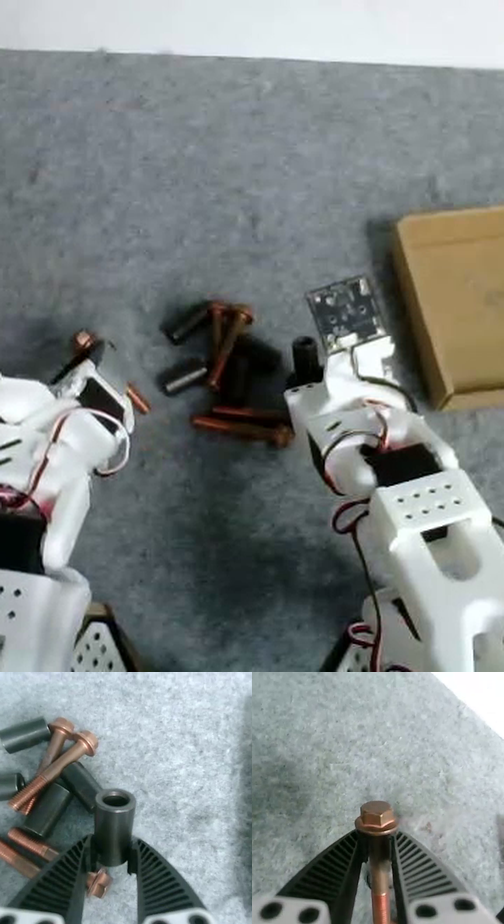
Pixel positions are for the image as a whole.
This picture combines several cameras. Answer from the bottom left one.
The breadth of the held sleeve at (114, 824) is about 1.8cm.
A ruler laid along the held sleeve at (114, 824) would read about 4.1cm.
